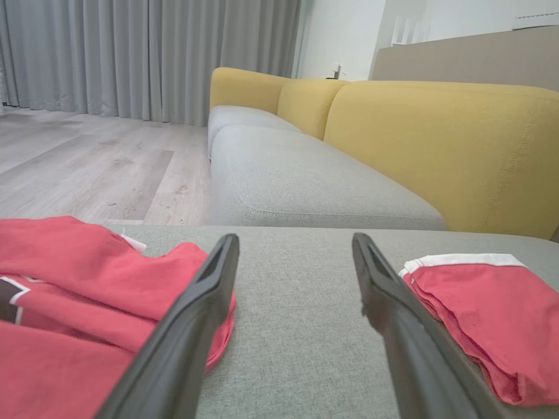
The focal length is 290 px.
the spot at pixel (x=16, y=232) camera depth: 19cm
farther object (the spot at pixel (x=542, y=201) | the spot at pixel (x=413, y=387)): The spot at pixel (x=542, y=201)
viewer distance to the spot at pixel (x=525, y=226): 68cm
z offset the spot at pixel (x=16, y=43) from the spot at pixel (x=156, y=162): 88cm
the spot at pixel (x=16, y=232) / the spot at pixel (x=525, y=226) distance: 95cm
the spot at pixel (x=134, y=313) depth from viewpoint: 18cm
